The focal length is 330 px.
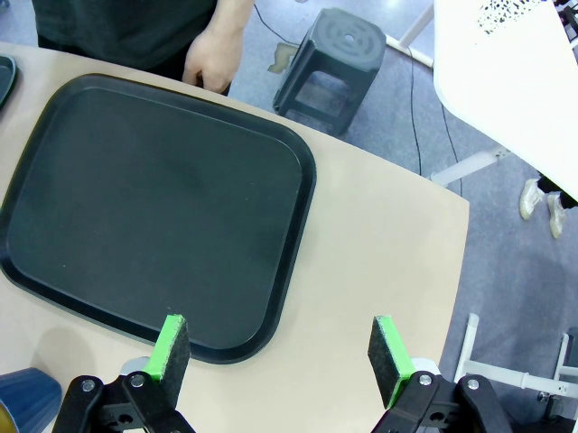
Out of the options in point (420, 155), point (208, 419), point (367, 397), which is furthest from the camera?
point (420, 155)

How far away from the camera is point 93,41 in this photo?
1.085ft

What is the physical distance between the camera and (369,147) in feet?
4.505

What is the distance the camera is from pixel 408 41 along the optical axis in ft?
4.804

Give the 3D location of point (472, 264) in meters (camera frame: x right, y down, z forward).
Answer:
(0.882, 0.198, 1.397)

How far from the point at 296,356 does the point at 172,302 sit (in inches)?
5.67

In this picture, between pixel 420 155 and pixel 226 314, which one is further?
pixel 420 155

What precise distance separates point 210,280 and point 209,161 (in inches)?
5.03

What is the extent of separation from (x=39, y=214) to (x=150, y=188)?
141mm

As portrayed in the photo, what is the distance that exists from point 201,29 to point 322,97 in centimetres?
93.4

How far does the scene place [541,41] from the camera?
60.5 cm

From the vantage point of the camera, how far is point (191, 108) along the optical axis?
1.151 feet

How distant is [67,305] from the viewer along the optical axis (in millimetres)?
278

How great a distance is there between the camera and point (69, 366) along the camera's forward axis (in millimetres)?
276

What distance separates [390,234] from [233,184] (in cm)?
19.6

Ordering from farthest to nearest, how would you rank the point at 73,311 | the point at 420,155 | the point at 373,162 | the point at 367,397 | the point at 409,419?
the point at 420,155, the point at 373,162, the point at 367,397, the point at 73,311, the point at 409,419

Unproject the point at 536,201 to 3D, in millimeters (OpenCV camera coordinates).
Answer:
(1446, -130, 1529)

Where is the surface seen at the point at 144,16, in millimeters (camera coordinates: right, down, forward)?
(-178, -256, 317)

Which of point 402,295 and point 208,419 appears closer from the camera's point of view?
point 208,419

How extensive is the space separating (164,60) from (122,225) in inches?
9.92

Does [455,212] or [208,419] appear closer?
[208,419]

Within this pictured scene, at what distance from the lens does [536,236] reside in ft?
5.080

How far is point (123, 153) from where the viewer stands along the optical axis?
0.327 metres
